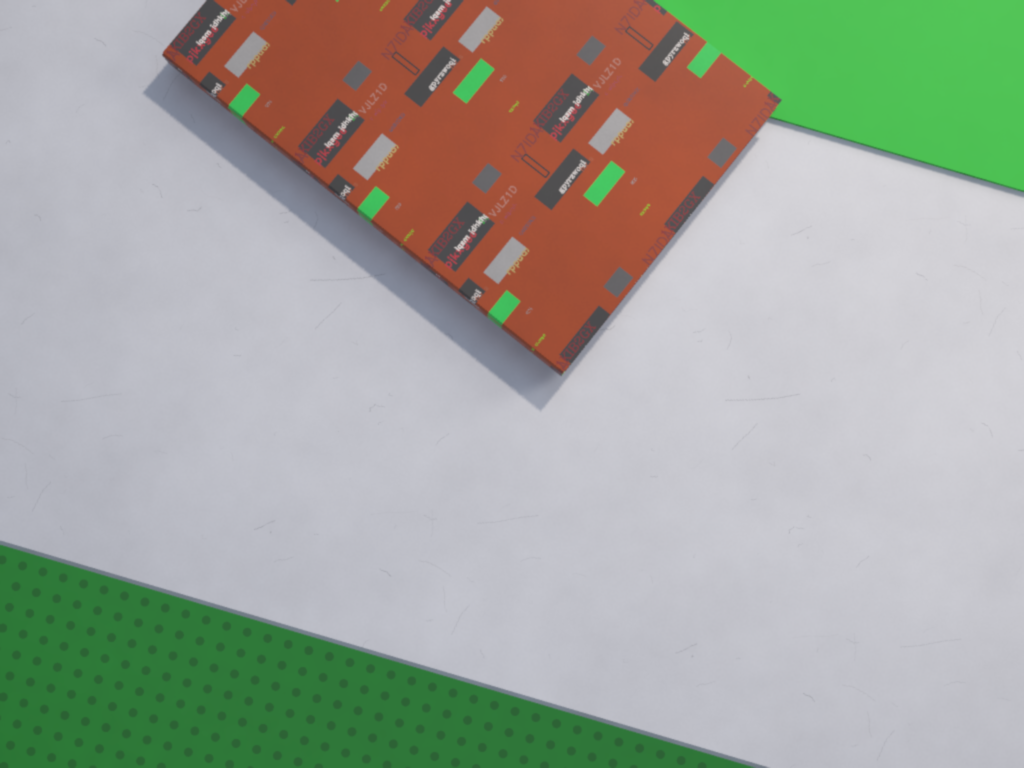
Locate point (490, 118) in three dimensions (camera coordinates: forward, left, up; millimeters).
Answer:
(533, 9, 112)

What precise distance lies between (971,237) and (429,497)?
0.845 feet

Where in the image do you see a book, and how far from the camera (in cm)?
[492, 135], 53.2 cm

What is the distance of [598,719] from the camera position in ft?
1.737

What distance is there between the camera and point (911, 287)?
54.2cm

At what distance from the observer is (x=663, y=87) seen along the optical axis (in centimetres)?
53.4

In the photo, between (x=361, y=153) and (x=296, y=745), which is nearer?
(x=361, y=153)

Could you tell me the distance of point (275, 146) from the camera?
53.6 centimetres

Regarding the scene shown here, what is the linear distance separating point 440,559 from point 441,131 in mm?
180

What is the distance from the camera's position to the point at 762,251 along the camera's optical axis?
1.783 feet

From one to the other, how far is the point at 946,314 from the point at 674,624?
17.6 centimetres

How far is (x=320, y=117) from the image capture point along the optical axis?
53.3 cm

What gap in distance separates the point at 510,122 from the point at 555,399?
0.388 feet

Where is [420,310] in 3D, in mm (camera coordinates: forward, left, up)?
(542, 39, 31)

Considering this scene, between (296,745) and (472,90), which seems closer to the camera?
(472,90)

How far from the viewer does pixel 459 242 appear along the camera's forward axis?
529mm

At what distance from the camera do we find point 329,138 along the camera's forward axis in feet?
1.746
